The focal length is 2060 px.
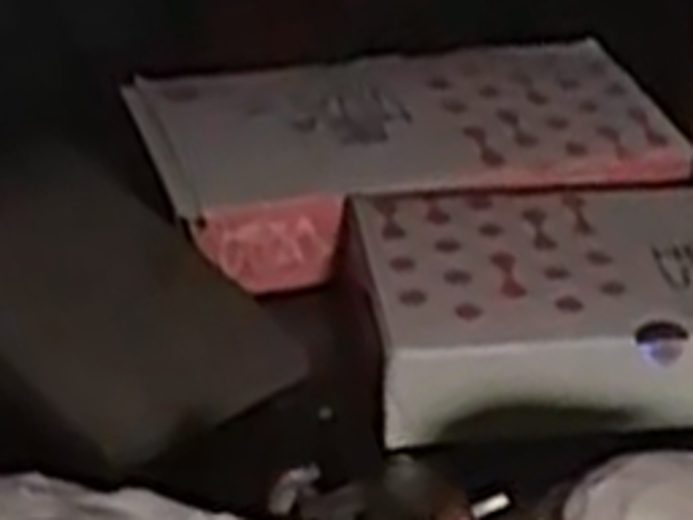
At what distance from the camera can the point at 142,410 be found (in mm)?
560

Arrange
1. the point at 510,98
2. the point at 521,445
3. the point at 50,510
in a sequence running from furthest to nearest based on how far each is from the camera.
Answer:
the point at 510,98 → the point at 521,445 → the point at 50,510

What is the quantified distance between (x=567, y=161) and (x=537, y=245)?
0.048 metres

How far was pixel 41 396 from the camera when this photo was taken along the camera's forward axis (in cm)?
55.0

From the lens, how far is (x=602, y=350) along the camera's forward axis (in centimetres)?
52.3

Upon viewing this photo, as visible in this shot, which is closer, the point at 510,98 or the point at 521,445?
the point at 521,445

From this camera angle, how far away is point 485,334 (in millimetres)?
523

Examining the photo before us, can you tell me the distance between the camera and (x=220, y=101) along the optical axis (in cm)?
63.5

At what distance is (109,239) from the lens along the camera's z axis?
0.582m

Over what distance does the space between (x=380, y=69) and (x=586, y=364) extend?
149mm

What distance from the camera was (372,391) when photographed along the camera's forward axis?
21.79 inches

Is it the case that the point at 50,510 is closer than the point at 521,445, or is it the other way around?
the point at 50,510

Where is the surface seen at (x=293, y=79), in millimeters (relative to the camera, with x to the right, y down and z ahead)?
(-16, -56, 649)

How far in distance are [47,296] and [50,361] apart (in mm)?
23

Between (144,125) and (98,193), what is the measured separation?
6.3 centimetres

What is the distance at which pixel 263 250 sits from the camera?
1.901 ft

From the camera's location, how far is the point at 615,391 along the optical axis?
525 millimetres

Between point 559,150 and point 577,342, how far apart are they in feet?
0.315

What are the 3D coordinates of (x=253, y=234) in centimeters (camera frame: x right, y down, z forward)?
(-2.5, -0.7, 57.6)

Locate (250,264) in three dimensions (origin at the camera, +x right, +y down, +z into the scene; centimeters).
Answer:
(-2.6, 0.1, 58.4)

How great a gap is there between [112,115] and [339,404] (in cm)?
14.9

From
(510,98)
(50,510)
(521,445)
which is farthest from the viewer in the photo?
(510,98)
